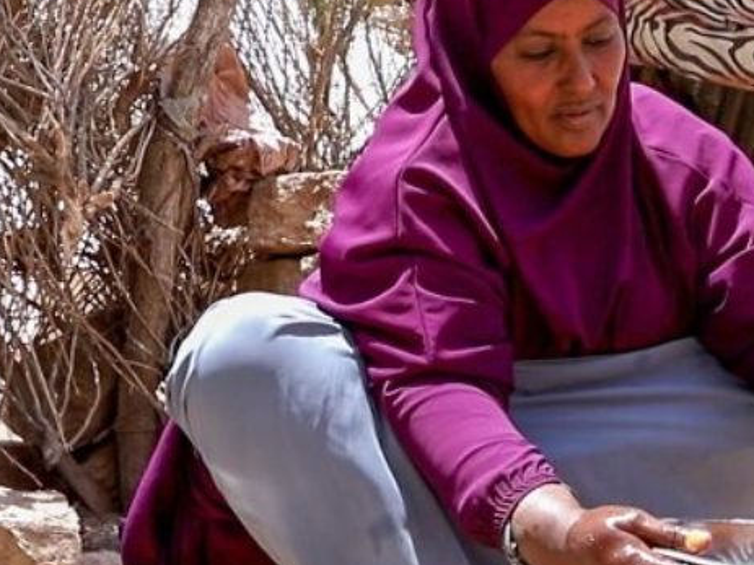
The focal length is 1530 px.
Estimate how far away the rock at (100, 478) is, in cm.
393.2
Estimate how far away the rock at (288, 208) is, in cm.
391.6
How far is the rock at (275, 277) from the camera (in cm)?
397.3
